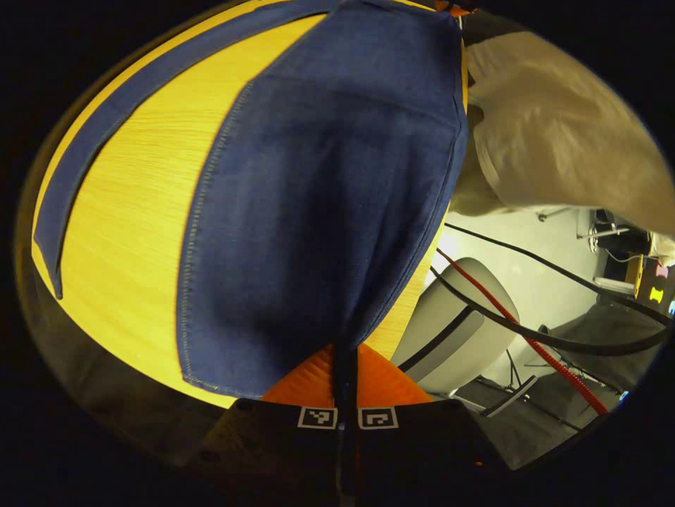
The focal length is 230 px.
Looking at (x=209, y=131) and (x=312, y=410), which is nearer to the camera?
(x=312, y=410)

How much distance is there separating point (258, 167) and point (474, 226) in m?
1.23

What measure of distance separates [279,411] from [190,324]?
136mm

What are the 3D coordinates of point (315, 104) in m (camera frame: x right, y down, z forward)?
(-0.020, -0.137, 0.144)

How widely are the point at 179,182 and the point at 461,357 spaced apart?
2.358 ft

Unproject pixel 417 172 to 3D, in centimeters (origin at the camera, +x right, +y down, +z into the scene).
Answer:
(6.0, -7.1, 15.4)

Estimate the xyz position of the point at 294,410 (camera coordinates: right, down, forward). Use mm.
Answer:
(-17, 66, 63)

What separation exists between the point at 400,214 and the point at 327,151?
0.249 feet

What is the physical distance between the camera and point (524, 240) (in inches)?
42.65

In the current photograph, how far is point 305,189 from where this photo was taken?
154mm

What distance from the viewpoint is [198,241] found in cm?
14.8

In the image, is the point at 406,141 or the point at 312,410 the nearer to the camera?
the point at 312,410

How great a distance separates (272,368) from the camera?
16.0 cm

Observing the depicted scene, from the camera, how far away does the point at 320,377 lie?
97mm

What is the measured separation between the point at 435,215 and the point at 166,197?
0.21 m

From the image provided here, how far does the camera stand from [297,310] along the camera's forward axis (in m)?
0.16

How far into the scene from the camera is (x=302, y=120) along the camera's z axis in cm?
14.7

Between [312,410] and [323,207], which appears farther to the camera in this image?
[323,207]

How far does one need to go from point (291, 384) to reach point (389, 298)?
9.2 centimetres

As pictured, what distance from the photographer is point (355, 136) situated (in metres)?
0.15

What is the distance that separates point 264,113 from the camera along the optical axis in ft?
0.47
